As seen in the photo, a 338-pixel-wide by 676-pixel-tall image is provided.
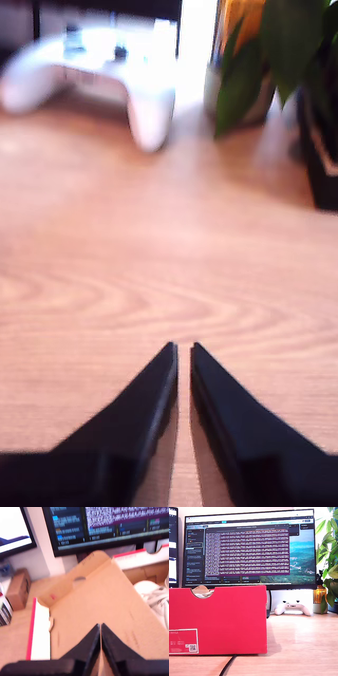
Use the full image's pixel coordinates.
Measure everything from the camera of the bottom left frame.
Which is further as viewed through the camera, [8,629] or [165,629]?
[8,629]

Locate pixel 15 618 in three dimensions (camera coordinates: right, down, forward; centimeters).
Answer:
(-17.3, 6.8, 41.9)

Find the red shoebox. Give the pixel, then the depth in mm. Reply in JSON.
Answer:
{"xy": [131, 555], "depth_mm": 370}

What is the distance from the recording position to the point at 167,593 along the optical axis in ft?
0.83

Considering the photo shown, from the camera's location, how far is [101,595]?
30.6 centimetres

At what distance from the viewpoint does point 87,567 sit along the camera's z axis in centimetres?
38.5

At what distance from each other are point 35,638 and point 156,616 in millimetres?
216

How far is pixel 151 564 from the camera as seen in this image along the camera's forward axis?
39.5 cm

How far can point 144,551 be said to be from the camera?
1.222 feet

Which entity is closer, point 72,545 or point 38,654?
point 38,654

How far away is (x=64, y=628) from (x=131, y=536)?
0.942 feet

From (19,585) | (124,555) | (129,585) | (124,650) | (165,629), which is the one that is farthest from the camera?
(19,585)

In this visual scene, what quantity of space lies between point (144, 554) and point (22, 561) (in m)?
0.38

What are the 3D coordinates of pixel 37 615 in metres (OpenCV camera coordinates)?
(-0.101, 0.053, 0.352)

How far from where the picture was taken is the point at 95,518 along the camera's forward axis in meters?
0.39

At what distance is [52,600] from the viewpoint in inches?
16.23

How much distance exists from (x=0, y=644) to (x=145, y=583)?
35.1cm

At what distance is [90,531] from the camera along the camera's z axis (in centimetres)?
40.0
